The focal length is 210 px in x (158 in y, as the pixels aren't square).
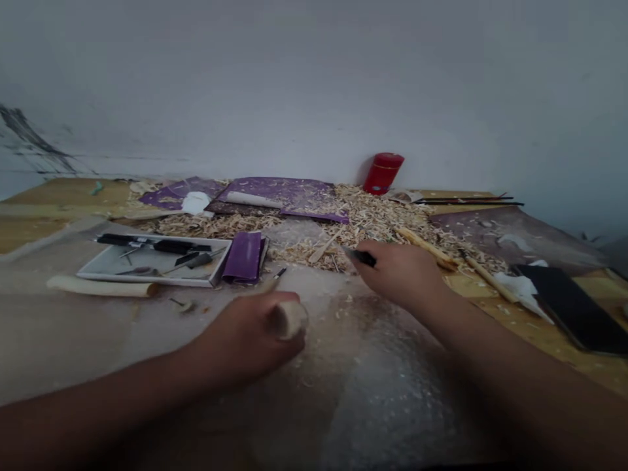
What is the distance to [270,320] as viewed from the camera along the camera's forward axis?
15.9 cm

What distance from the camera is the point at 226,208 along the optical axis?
40.6cm

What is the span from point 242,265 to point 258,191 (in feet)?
0.913

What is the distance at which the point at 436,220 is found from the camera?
0.459m

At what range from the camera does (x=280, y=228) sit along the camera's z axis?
390mm

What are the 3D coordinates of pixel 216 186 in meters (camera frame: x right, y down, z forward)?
(-0.252, -0.169, 0.518)

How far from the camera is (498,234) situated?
0.451 metres

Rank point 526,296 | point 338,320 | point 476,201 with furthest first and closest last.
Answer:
point 476,201, point 526,296, point 338,320

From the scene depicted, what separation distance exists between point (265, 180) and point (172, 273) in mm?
369

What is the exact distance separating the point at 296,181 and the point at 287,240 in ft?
0.882

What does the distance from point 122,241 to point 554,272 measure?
0.712 m

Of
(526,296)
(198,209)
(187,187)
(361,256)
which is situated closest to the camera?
(361,256)

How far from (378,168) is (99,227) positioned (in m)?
0.590

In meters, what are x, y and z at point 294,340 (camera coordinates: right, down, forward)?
(-0.013, 0.096, 0.142)

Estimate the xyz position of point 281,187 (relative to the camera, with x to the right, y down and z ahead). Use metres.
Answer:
(-0.083, -0.160, 0.511)

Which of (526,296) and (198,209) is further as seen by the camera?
(198,209)

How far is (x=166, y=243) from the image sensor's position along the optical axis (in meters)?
0.330

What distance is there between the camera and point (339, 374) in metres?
0.211

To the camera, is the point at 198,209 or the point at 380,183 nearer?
the point at 198,209

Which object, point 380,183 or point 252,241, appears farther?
point 380,183

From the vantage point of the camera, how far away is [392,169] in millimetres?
493

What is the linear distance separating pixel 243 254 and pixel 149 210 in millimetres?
287

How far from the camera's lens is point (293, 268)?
32.3 cm
